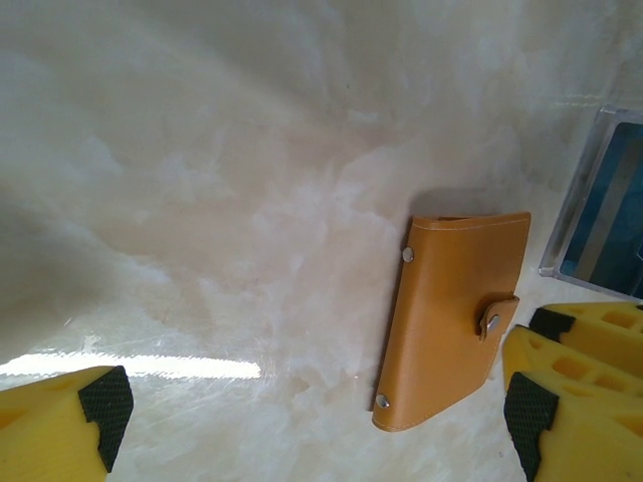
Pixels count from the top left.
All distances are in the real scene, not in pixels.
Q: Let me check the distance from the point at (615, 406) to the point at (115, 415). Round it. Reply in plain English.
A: About 10 cm apart.
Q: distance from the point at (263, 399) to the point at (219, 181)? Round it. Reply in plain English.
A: I get 9 cm.
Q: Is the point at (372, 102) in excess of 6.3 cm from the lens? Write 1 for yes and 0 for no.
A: 1
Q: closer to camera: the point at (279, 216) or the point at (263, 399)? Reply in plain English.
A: I'd say the point at (279, 216).
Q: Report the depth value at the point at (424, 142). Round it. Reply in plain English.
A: Somewhere near 16 cm.
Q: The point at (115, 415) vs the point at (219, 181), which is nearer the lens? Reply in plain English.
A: Should be the point at (115, 415).
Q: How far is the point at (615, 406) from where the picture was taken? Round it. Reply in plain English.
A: I'd say 7 cm.
